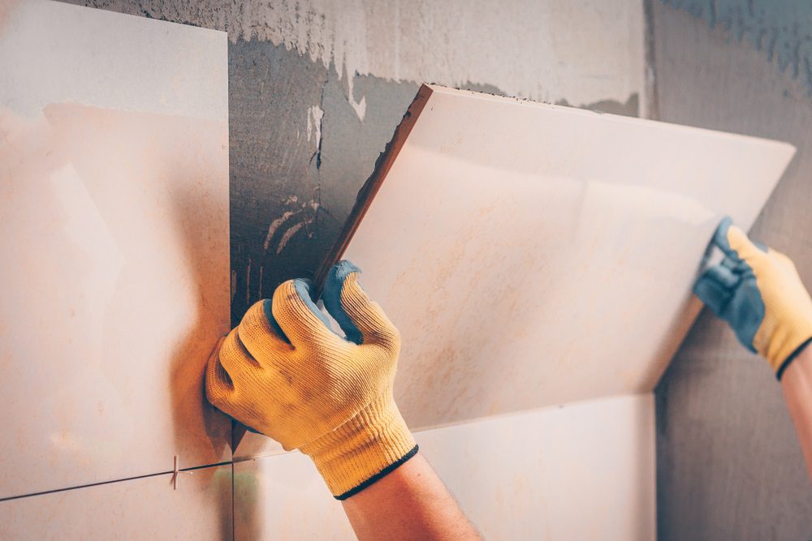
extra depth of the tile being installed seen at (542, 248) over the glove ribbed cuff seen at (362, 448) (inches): 4.4
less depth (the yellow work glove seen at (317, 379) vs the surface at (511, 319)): yellow work glove seen at (317, 379)
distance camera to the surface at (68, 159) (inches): 23.0
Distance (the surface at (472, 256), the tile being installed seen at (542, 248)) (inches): 3.2
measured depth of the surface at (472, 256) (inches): 28.0
